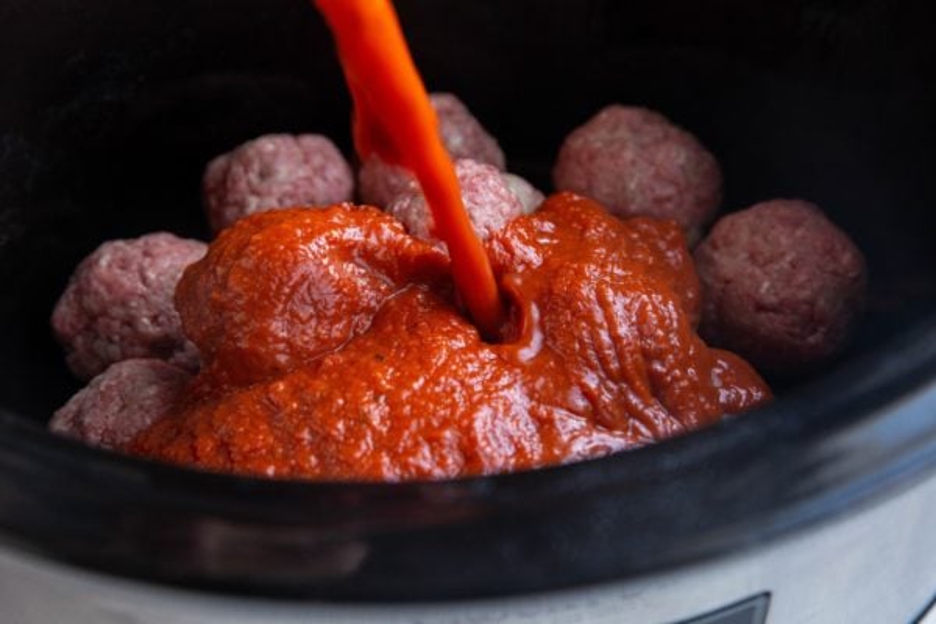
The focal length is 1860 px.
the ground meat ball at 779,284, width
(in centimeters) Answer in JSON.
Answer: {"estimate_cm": 4.3}
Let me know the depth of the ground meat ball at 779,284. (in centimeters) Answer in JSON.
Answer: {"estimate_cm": 45.5}
